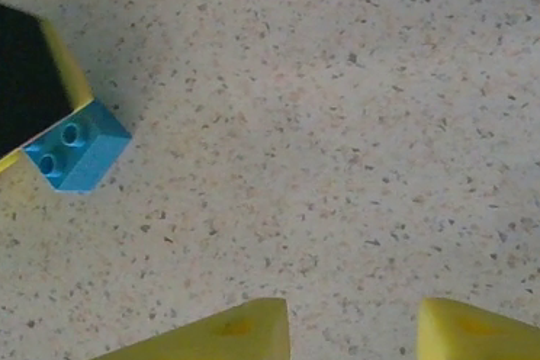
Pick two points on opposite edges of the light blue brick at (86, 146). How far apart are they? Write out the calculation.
Physical span ≈ 3.4 cm
Endpoints: (47, 177), (118, 122)
Span in the image = √((118 - 47)² + (177 - 122)²) = 90 px
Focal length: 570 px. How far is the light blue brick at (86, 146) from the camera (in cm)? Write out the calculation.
Depth = focal length × physical span / span in the image = 570 × 3.4 / 90 = 21.5 cm
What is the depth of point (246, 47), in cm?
23.1
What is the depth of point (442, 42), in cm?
20.6
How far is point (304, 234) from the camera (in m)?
0.212
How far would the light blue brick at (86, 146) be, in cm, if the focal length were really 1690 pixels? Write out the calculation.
Depth = focal length × physical span / span in the image = 1690 × 3.4 / 90 = 63.8 cm
